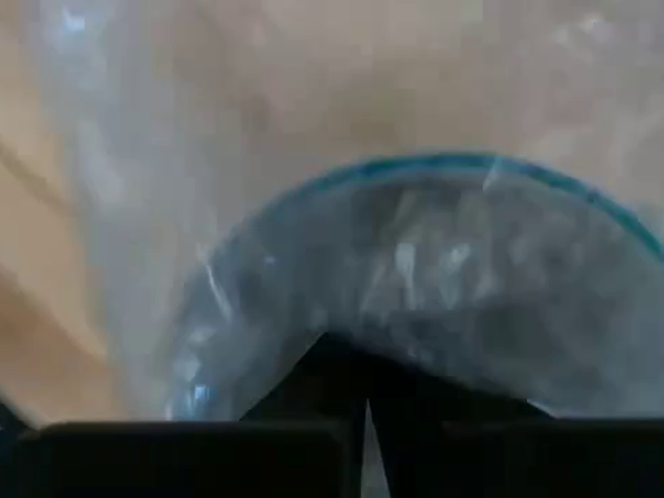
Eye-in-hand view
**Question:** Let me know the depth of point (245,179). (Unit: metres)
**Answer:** It's about 0.164 metres away.

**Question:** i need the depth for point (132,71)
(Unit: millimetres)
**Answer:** 155 millimetres.

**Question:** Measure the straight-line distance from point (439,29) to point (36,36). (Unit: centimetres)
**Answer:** About 13.8 centimetres apart.

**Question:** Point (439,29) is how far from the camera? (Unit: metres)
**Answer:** Close to 0.148 metres.

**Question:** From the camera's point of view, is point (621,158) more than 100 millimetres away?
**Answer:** Yep

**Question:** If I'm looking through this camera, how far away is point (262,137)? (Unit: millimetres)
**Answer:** The camera is 159 millimetres from point (262,137).

